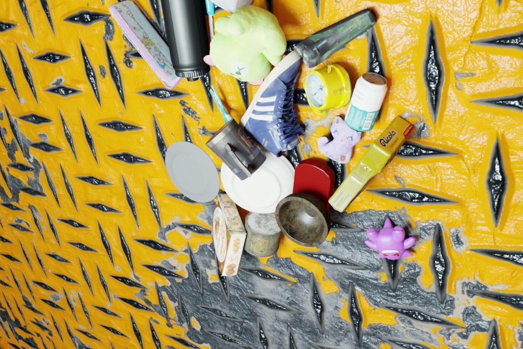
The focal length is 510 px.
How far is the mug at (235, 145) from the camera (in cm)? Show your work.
Edges: (218, 129), (257, 169)
Actual size parallel to the image plane ≈ 11.4 cm
Size in pixels = √((257 − 218)² + (169 − 129)²) = 56 px
Depth = focal length × actual size / size in pixels = 510 × 11.4 / 56 = 103.8 cm
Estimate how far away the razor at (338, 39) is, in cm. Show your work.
Edges: (301, 57), (374, 12)
Actual size parallel to the image plane ≈ 15.1 cm
Size in pixels = √((374 − 301)² + (57 − 12)²) = 86 px
Depth = focal length × actual size / size in pixels = 510 × 15.1 / 86 = 89.5 cm
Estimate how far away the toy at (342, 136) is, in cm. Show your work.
Edges: (350, 127), (327, 157)
Actual size parallel to the image plane ≈ 7.3 cm
Size in pixels = √((350 − 327)² + (157 − 127)²) = 38 px
Depth = focal length × actual size / size in pixels = 510 × 7.3 / 38 = 98.0 cm
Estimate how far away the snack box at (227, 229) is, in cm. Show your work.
Edges: (226, 193), (226, 276)
Actual size parallel to the image plane ≈ 20.3 cm
Size in pixels = 276 − 193 = 83 px
Depth = focal length × actual size / size in pixels = 510 × 20.3 / 83 = 124.7 cm
